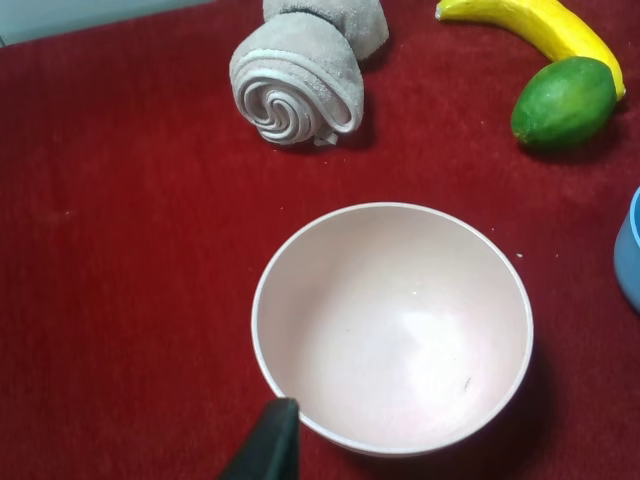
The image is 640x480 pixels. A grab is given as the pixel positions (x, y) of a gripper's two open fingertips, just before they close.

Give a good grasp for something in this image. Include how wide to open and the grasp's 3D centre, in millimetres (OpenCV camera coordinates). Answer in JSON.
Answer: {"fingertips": [[503, 96], [624, 127]], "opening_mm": 85, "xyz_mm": [168, -95, 436]}

